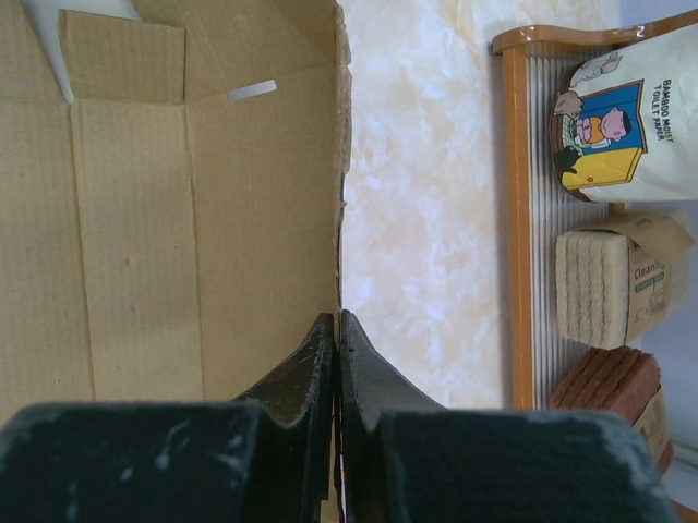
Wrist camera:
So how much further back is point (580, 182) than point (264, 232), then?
0.155 m

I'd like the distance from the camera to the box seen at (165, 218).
0.209 m

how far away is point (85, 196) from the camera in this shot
0.191 m

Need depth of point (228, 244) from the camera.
0.210 m

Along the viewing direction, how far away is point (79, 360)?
0.194 m

